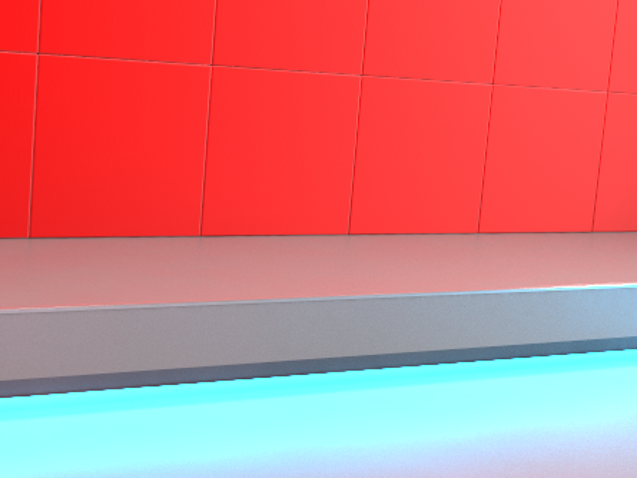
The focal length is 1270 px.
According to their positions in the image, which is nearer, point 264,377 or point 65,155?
point 264,377

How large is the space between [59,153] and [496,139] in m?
1.47

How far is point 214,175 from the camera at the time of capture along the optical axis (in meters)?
3.73

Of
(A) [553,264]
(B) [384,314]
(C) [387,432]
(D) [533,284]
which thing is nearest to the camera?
(C) [387,432]

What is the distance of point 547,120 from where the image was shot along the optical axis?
4.28m

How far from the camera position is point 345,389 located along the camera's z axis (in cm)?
318

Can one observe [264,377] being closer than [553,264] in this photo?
Yes

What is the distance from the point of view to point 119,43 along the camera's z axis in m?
3.52

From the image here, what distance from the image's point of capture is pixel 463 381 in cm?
334

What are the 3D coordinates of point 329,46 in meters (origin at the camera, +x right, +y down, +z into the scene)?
(0.04, -0.58, 3.83)

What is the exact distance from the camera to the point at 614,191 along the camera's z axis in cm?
448

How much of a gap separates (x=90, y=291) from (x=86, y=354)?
0.62 ft

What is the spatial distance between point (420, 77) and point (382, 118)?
0.18m

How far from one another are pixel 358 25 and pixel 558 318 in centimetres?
111

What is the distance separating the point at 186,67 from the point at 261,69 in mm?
234

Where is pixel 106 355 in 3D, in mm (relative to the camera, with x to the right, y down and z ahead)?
(-460, 254, 2810)

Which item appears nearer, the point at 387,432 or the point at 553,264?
the point at 387,432

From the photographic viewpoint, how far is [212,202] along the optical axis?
147 inches

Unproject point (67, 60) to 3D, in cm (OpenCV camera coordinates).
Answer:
(-67, -48, 346)

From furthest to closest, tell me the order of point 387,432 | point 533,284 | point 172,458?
1. point 533,284
2. point 387,432
3. point 172,458

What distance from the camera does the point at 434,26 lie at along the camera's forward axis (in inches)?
157

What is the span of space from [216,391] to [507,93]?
1.63 metres

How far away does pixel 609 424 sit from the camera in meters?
3.05
